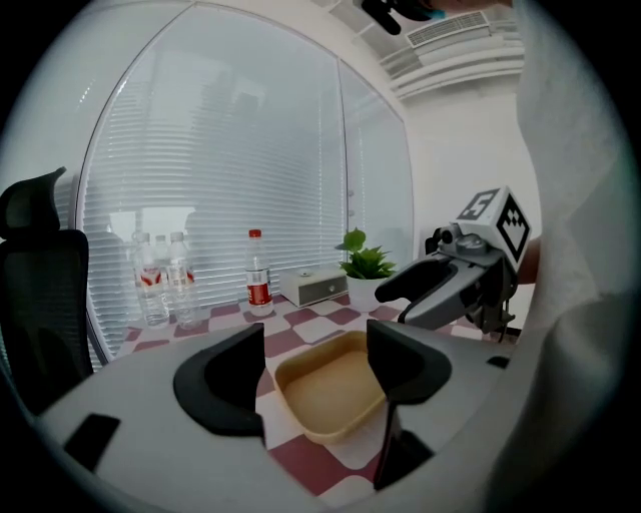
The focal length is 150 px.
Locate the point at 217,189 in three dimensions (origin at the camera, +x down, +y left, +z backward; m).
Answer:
(-0.208, 0.322, -0.408)

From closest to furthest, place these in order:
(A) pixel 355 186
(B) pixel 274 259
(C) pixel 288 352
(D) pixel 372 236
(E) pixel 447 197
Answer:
1. (C) pixel 288 352
2. (B) pixel 274 259
3. (A) pixel 355 186
4. (D) pixel 372 236
5. (E) pixel 447 197

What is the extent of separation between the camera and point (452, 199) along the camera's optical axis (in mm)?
1192

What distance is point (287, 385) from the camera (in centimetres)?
16.5

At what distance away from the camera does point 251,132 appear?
441 millimetres

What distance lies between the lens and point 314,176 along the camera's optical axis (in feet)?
2.079

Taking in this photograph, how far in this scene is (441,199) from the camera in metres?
1.271

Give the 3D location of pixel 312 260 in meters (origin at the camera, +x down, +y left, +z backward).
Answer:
(0.023, 0.026, -0.662)

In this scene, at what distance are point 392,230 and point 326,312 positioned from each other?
0.954 m

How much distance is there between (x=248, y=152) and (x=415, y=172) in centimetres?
168.2

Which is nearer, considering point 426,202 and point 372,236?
point 372,236

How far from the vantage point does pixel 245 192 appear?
1.531 feet

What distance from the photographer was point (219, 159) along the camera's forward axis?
39.4cm

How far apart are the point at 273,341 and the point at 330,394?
15.7 cm

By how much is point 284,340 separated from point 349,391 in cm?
16.0

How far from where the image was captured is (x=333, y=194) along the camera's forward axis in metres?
0.703

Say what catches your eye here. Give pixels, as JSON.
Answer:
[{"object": "dark chair", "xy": [40, 302]}]

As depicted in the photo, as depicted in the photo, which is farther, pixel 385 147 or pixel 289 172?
pixel 385 147
